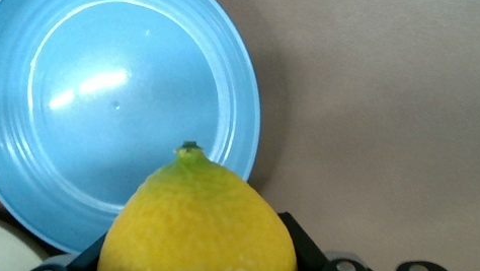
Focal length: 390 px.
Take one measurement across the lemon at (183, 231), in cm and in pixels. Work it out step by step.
Real size ≈ 5.1 cm
Edges: (108, 231), (287, 231)
Size in pixels = 287 − 108 = 179 px
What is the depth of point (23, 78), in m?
0.268
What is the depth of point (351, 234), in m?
0.253
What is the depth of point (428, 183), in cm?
24.1
